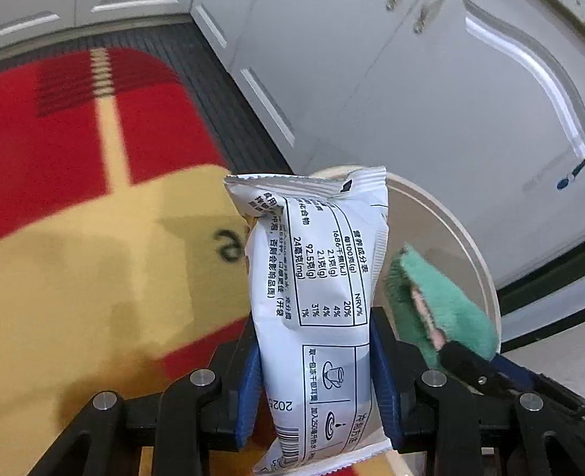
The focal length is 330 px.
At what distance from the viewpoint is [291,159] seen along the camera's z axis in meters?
0.83

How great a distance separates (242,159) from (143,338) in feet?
2.57

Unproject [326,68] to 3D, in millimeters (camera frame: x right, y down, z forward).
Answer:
(66, -352, 624)

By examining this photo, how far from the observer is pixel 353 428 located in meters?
0.09

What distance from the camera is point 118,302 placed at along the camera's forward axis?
12.9 cm

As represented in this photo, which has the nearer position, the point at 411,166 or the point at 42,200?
the point at 42,200

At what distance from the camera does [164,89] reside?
197 millimetres

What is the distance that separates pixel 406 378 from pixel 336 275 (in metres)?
0.04

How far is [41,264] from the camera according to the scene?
12.1cm

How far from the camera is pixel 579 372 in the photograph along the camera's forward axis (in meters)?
0.29

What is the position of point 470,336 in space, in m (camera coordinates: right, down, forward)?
(0.110, 0.062, 0.179)

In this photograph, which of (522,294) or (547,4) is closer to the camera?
(547,4)

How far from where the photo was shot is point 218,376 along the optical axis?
0.260 ft

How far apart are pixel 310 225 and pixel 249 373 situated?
45mm

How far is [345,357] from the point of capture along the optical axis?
94mm

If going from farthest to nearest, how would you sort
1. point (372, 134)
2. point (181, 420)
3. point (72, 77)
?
point (372, 134)
point (72, 77)
point (181, 420)

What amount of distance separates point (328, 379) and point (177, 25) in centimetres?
142.8

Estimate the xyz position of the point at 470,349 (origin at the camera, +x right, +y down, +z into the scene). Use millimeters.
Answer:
(108, 69, 175)

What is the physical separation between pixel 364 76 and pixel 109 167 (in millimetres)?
529

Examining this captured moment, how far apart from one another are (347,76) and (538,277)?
1.658 feet

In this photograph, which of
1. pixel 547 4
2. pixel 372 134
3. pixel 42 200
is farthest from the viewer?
pixel 372 134

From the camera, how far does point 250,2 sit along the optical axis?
752 mm

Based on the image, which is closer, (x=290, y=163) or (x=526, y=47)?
(x=526, y=47)
